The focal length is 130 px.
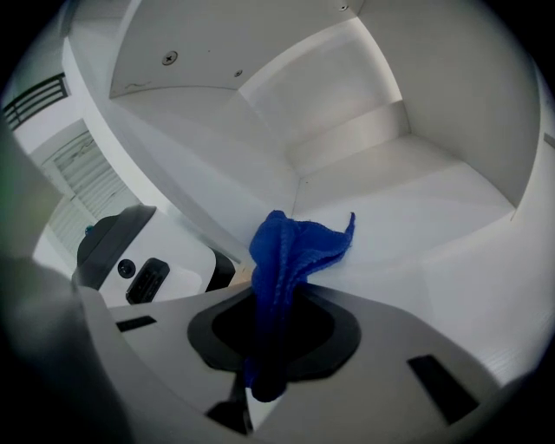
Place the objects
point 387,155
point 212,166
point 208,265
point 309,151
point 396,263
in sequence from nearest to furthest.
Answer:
point 396,263 → point 212,166 → point 387,155 → point 309,151 → point 208,265

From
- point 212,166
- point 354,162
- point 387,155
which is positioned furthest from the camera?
point 354,162

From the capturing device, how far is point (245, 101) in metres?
0.194

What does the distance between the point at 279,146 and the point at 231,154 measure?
15.3 cm

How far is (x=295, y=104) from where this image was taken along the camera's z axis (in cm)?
21.3

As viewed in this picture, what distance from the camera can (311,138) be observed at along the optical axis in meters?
0.233

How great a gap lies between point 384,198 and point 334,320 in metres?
0.144

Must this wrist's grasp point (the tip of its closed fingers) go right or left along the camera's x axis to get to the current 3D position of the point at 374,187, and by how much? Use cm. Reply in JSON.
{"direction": "right", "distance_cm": 13.2}

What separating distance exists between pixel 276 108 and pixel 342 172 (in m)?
0.191

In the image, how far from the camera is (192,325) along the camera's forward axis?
45 millimetres

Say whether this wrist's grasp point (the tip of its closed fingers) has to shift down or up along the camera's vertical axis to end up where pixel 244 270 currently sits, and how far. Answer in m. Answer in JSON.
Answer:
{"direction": "down", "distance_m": 0.089}

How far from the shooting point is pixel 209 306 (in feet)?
0.201

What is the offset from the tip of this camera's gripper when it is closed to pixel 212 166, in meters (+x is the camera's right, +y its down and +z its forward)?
(-0.058, -0.105, 0.010)

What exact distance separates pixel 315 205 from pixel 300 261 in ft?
0.384

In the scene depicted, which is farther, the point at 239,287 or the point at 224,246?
the point at 224,246

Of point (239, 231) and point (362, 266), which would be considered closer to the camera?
point (362, 266)

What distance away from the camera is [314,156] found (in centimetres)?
25.4

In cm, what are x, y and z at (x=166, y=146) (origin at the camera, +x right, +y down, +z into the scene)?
(-9.5, -6.1, 8.1)

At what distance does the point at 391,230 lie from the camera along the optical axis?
104 mm

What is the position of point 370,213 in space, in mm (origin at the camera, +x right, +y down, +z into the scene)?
(103, -6, 129)

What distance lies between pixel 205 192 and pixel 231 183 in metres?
0.031

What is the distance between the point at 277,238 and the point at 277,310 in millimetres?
54

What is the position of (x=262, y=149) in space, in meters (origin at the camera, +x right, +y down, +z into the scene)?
(-0.027, -0.114, 0.198)

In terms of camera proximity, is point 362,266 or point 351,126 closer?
point 362,266

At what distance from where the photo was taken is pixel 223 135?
13.5 cm

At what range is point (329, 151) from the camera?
23.8 centimetres

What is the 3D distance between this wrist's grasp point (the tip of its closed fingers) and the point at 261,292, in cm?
2.3
